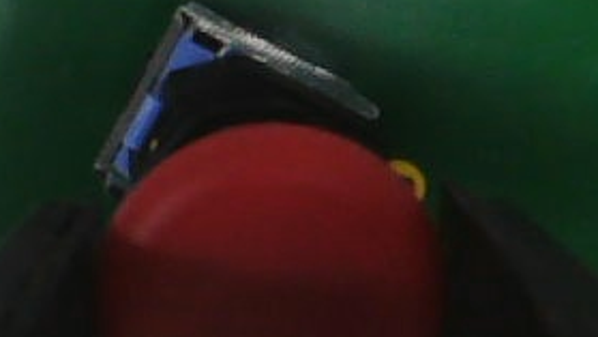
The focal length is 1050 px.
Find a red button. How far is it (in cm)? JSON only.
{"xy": [271, 265], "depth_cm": 11.6}
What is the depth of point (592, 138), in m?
0.193
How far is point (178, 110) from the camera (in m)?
0.161
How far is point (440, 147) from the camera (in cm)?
18.9
